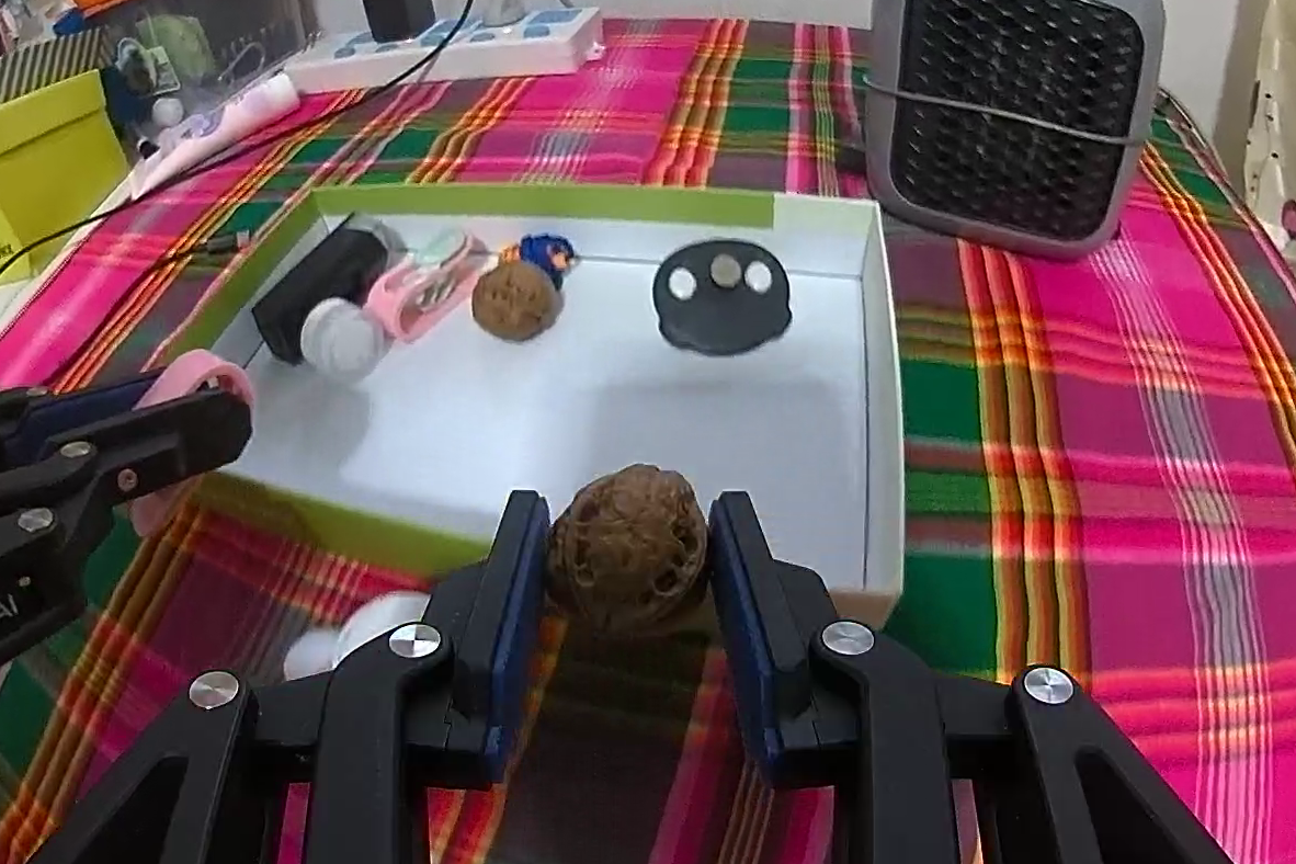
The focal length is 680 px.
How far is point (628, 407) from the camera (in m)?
0.21
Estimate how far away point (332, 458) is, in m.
0.21
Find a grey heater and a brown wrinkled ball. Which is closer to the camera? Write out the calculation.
Grey heater: at (1019, 44), depth ≈ 19.1 cm
Brown wrinkled ball: at (628, 544), depth ≈ 10.2 cm
Comparison: 10.2 < 19.1
Closer to the camera: brown wrinkled ball
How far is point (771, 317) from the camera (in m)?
0.22
